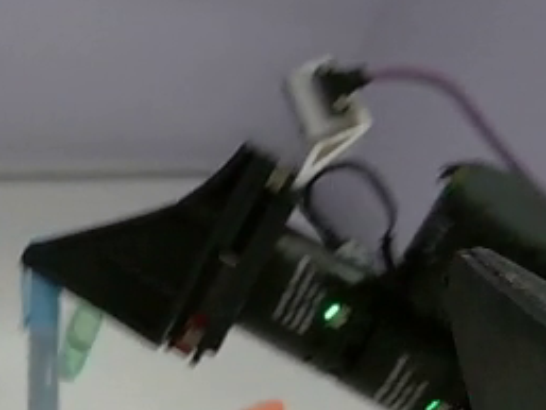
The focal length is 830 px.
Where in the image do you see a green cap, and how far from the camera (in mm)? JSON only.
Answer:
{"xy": [81, 336], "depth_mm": 743}

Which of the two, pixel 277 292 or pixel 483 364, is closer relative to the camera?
pixel 483 364

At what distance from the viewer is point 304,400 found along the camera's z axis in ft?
2.72

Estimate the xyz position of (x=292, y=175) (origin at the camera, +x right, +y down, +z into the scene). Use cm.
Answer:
(0.8, -1.3, 36.7)

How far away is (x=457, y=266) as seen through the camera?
5.91 inches

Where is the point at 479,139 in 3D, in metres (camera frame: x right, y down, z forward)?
(0.241, -0.078, 0.988)

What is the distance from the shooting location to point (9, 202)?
84.7cm

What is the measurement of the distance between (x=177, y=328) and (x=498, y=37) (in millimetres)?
714

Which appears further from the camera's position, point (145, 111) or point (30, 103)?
point (145, 111)

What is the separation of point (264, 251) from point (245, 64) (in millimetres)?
679

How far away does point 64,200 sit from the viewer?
2.915 ft

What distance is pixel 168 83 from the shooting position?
963 millimetres

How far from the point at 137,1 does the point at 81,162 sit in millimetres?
215

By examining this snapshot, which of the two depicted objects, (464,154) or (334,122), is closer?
(334,122)

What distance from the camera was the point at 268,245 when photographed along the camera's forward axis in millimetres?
365

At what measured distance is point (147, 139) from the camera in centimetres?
101.2

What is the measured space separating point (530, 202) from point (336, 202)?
798mm

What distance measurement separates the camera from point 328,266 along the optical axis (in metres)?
0.38
